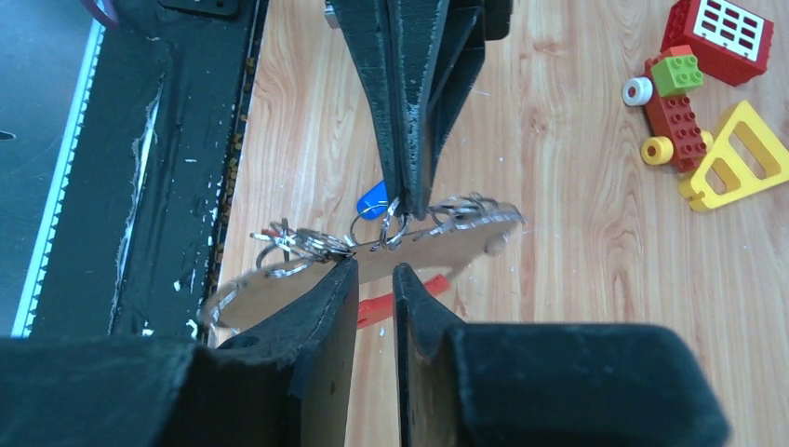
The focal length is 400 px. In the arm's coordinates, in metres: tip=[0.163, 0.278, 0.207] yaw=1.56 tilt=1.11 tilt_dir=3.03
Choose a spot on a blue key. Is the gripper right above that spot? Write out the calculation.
Blue key: pixel (373, 202)
Where the gripper would land: (342, 292)
Offset right in the image ≈ 0.025 m
Offset up in the image ≈ 0.077 m
Image right, in the arm's axes = (cos(yaw), sin(yaw)) = (cos(1.56), sin(1.56)) = (0.011, 1.000)
Image up, in the arm's axes = (-sin(yaw), cos(yaw)) = (-1.000, 0.011)
Move = offset right · image right + offset up · image up = 0.025 · (0.011, 1.000) + 0.077 · (-1.000, 0.011) = (-0.077, 0.026) m
New position = tip + move = (0.163, 0.278) + (-0.077, 0.026) = (0.086, 0.304) m
Distance to move = √((-0.077)² + 0.026²) = 0.081 m
Lined up (within 0.02 m)? 0.081 ≥ 0.02, so no
